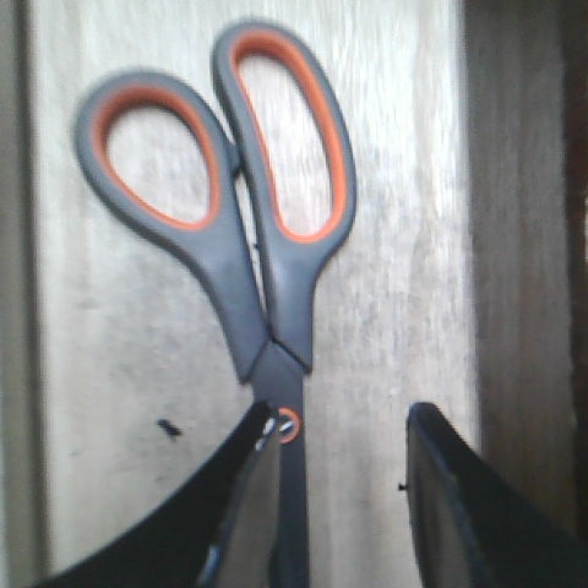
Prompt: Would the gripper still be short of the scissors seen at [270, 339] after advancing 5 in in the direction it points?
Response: nope

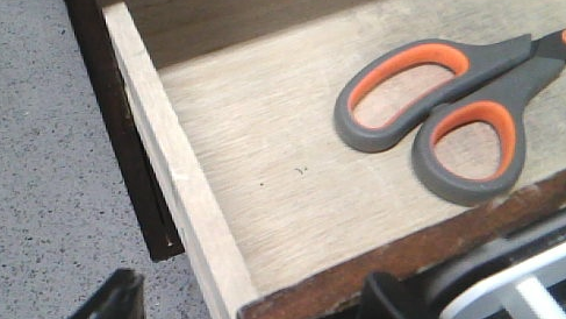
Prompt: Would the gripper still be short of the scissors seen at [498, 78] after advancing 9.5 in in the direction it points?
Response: nope

